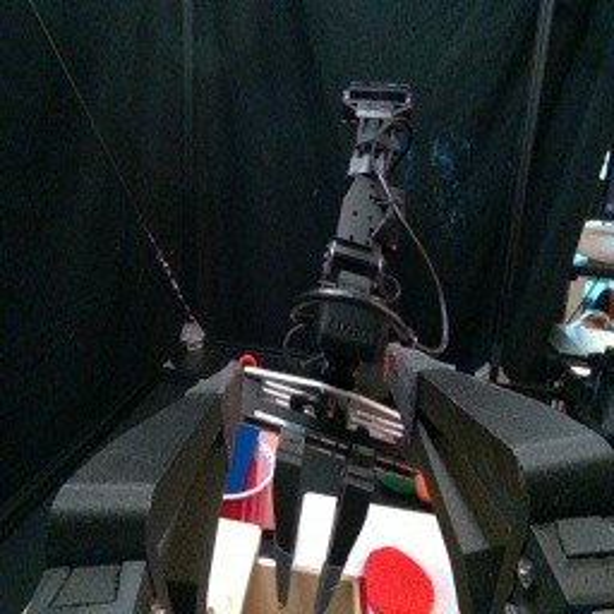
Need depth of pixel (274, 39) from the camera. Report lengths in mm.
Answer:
800mm
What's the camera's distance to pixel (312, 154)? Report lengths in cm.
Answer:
83cm
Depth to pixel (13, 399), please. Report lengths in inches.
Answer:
18in
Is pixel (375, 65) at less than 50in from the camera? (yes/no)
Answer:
yes
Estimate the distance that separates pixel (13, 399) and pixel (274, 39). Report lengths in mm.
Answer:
686mm
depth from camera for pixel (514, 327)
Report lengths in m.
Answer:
0.83m
